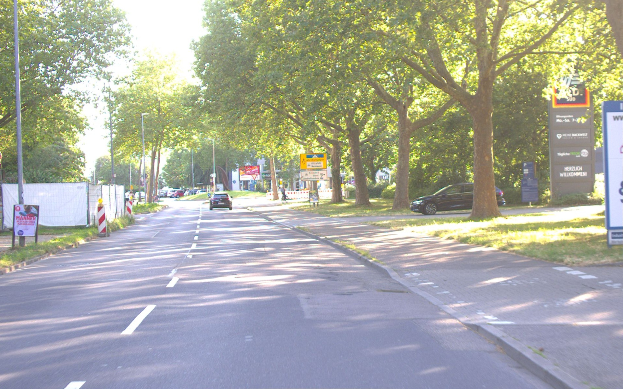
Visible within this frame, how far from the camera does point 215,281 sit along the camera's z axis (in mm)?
19679

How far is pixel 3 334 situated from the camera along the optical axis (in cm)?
1264

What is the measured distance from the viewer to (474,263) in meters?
22.3

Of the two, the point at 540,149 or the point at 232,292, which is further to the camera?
the point at 540,149

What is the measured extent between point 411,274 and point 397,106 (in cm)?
4074

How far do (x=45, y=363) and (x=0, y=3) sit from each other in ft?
103

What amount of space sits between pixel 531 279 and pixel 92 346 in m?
9.54

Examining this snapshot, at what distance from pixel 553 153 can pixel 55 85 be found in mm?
27856

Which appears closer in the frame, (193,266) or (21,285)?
(21,285)

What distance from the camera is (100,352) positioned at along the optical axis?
35.1ft

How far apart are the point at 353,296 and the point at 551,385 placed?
816 centimetres

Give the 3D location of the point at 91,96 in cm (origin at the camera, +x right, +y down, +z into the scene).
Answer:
(-1071, -459, 5472)

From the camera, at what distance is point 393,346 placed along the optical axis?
36.9 feet

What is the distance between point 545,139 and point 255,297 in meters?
47.9

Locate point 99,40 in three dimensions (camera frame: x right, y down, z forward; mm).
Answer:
(-10523, -7499, 55745)

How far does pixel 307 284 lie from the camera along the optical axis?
18844 millimetres

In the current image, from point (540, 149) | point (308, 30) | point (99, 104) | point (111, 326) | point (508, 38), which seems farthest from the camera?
point (540, 149)

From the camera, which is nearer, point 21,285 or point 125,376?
point 125,376

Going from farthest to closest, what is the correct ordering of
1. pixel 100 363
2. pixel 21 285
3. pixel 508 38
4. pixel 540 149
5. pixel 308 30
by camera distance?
pixel 540 149
pixel 508 38
pixel 308 30
pixel 21 285
pixel 100 363

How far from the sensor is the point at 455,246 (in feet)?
94.5

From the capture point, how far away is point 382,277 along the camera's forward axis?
70.8ft

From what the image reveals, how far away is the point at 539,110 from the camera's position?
63324 millimetres

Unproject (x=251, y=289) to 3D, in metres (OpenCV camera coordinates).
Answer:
(-0.95, 1.60, 18.07)
